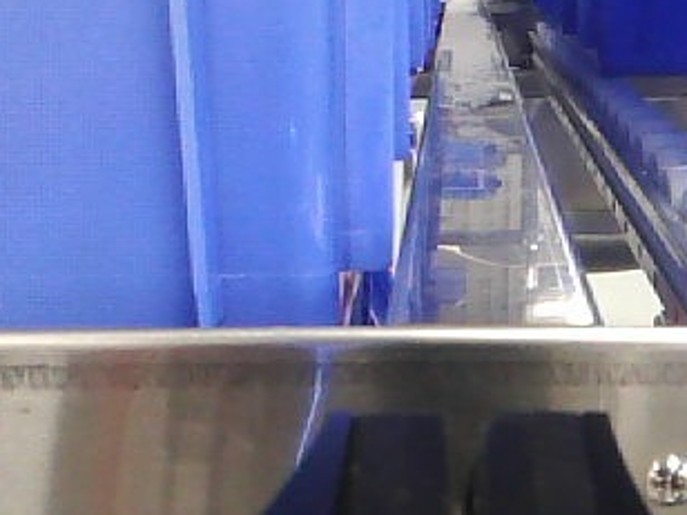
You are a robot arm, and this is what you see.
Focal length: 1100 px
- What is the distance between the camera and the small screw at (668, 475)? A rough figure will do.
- About 21cm.
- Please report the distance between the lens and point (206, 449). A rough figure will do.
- About 22cm.
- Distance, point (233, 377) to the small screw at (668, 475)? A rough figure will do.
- About 9cm.
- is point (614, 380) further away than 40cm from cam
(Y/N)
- N.
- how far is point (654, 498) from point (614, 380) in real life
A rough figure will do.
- About 3cm.
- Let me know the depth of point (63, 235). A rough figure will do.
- About 24cm.
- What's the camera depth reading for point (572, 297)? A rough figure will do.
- About 26cm.
